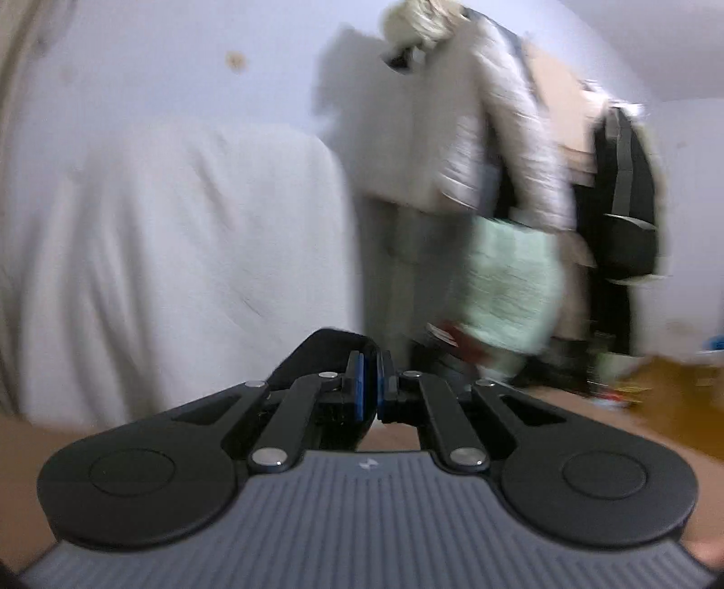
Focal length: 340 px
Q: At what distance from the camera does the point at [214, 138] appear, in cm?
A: 69.2 centimetres.
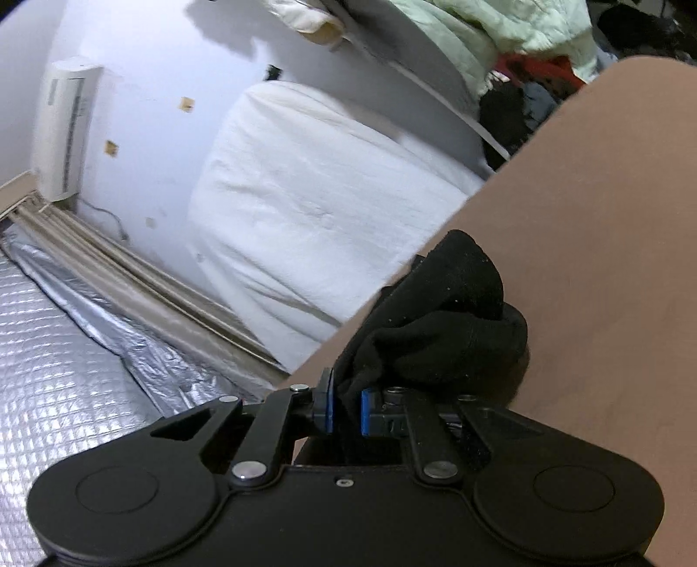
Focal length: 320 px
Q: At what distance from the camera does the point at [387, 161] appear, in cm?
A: 72.6 centimetres.
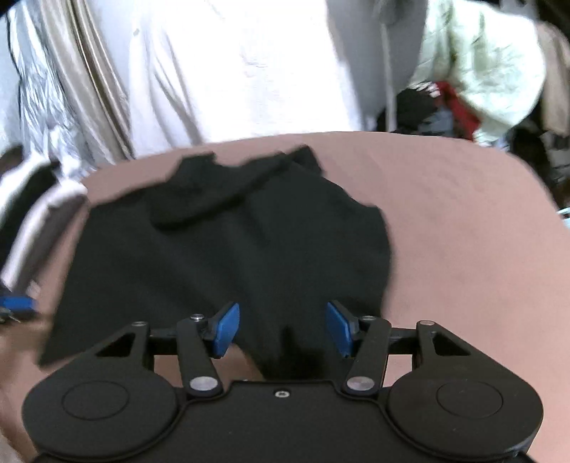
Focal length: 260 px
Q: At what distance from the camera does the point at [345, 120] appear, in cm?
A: 66.4 centimetres.
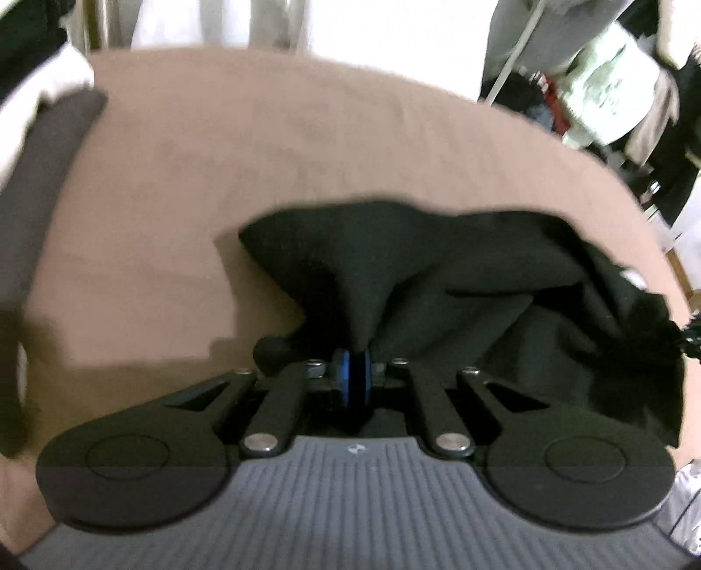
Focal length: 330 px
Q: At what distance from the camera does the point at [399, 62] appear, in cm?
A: 59.5 centimetres.
